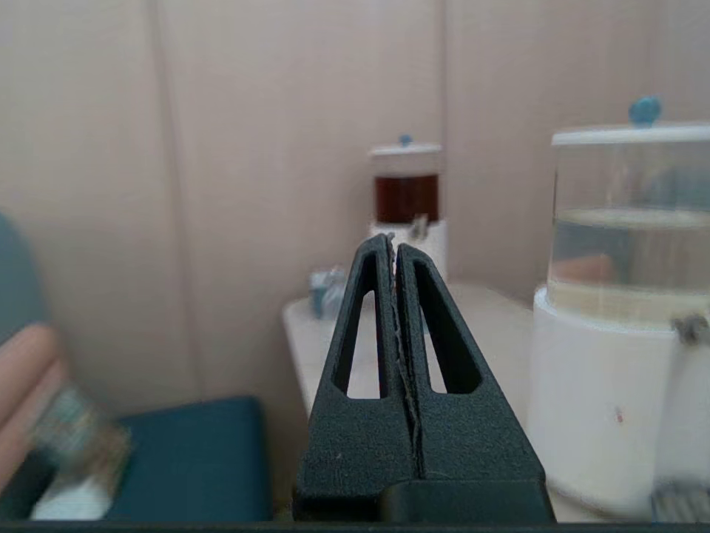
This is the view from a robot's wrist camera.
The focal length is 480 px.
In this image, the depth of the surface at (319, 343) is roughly 109.3 cm.
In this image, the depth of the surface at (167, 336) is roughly 141.2 cm.
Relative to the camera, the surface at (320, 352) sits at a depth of 105.6 cm.
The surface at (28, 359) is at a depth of 100.6 cm.
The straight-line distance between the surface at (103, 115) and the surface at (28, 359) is 63.6 cm.
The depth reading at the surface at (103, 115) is 123.2 cm.
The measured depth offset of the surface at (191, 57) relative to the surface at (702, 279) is 76.0 cm.
